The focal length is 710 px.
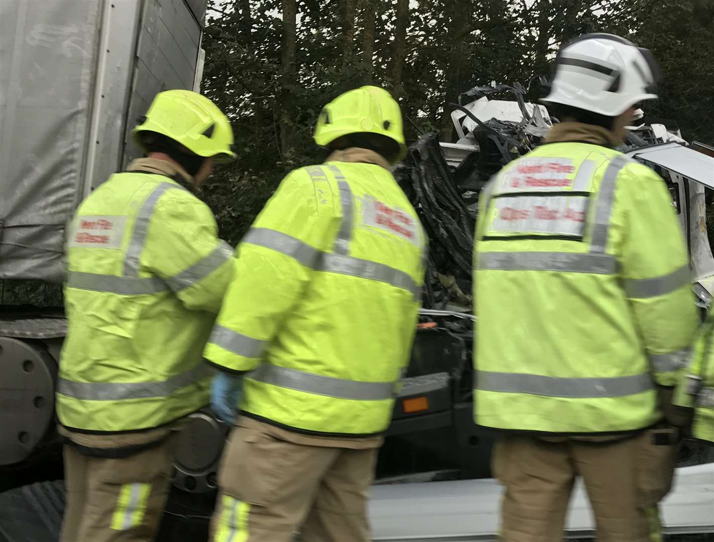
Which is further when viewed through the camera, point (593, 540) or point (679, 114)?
point (679, 114)

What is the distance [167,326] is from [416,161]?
2.41 m

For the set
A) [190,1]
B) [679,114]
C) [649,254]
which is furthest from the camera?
[679,114]

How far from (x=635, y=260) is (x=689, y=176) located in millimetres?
2064

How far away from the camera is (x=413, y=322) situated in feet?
7.36

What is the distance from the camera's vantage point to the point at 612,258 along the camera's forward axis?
1.85 metres

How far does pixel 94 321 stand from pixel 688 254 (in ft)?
12.4

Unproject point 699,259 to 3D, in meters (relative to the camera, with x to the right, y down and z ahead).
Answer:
(2.20, -0.07, 4.58)

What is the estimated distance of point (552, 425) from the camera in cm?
187

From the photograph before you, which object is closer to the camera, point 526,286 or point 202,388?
point 526,286

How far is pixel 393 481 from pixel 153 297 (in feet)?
4.89

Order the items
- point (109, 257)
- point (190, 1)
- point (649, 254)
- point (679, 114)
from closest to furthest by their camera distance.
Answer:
point (649, 254) → point (109, 257) → point (190, 1) → point (679, 114)

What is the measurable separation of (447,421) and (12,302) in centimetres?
231

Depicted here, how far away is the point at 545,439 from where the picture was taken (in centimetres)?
190

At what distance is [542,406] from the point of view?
1.89 m

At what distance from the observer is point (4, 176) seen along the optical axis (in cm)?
320

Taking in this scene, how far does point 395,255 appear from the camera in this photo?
6.86ft

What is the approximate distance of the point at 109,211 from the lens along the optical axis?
89.0 inches

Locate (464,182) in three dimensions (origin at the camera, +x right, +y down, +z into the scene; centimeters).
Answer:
(74, -60, 486)

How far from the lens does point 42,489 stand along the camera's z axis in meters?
3.36

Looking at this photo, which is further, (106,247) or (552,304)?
(106,247)

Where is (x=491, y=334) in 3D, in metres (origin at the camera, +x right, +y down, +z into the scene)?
(0.38, 0.18, 2.02)

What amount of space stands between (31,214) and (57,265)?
26 centimetres
